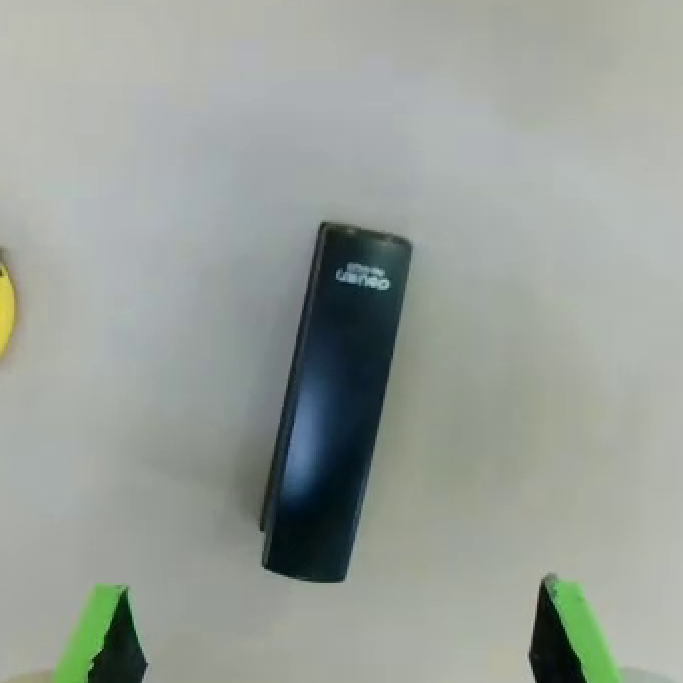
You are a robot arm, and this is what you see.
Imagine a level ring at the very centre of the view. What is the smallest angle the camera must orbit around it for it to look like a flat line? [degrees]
80

